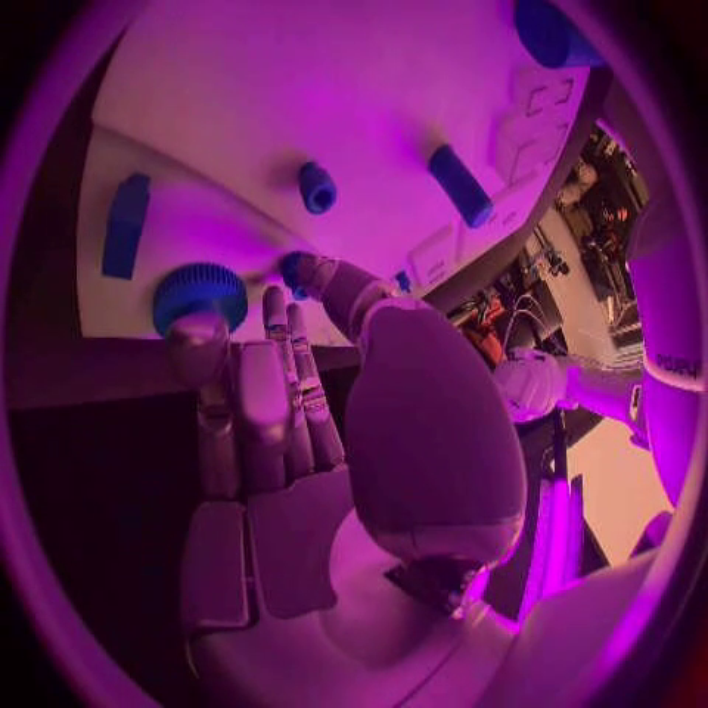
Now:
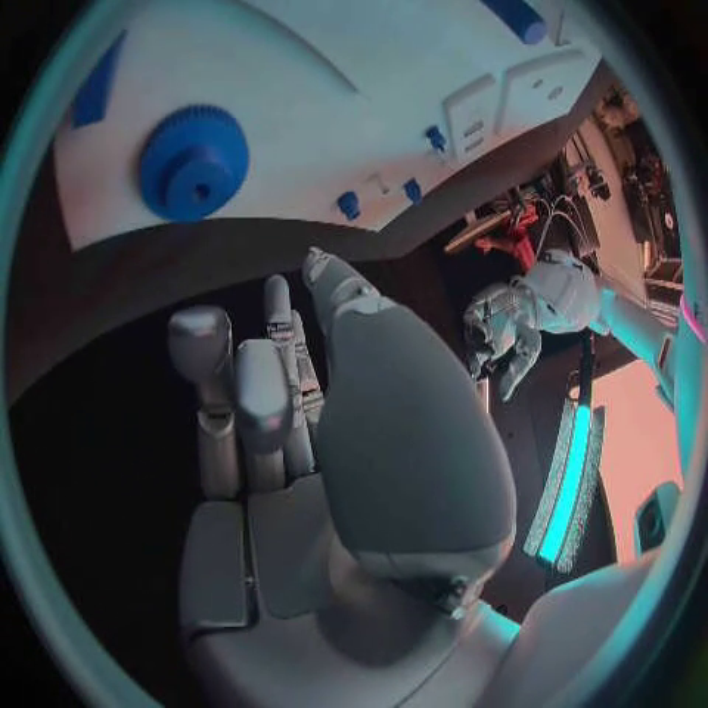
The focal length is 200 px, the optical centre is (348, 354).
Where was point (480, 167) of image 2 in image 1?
[445, 287]
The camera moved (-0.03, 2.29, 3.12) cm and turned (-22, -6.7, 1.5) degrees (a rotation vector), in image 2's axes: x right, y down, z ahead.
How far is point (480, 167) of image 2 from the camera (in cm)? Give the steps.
Match in image 1: (445, 287)
Lens distortion: too large to triangulate
Depth by eye ≈ 24.9 cm
